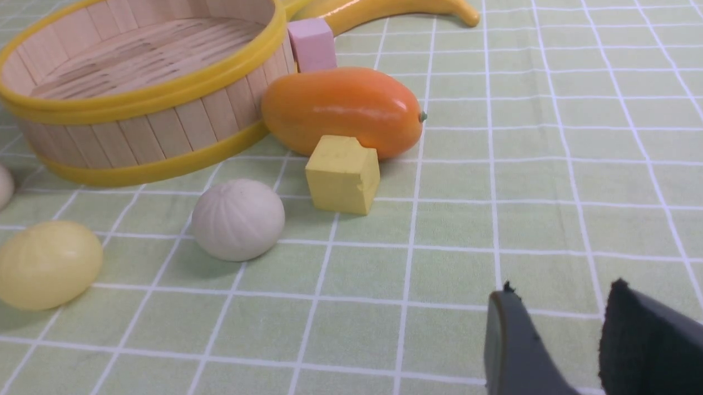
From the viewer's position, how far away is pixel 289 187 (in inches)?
13.17

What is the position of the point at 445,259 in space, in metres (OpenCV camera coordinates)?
(0.051, 0.034, 0.273)

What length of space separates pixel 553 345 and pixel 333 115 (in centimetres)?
17.9

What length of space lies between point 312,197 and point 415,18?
0.274 meters

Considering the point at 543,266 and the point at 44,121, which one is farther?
the point at 44,121

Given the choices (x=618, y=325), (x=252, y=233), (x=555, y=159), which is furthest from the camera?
(x=555, y=159)

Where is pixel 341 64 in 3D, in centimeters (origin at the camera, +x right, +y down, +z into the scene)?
(-0.9, -11.9, 45.3)

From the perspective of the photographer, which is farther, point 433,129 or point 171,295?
point 433,129

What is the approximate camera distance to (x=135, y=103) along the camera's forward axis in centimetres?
31.7

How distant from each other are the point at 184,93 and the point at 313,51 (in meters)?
0.136

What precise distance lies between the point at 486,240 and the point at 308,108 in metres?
0.137

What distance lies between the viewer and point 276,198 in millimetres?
291

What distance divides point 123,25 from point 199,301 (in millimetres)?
317

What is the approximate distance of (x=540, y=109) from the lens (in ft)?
1.195

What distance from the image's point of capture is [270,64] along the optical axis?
0.359 meters

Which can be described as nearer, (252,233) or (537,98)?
(252,233)

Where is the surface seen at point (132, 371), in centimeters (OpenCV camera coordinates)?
(-10.7, 8.5, 24.7)

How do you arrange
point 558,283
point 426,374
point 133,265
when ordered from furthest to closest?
point 133,265 > point 558,283 > point 426,374

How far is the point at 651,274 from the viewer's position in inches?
9.79

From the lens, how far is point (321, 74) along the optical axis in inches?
13.03

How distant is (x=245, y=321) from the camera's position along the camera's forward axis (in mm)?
260

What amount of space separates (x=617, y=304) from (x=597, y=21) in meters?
0.424

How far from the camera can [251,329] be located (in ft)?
0.840
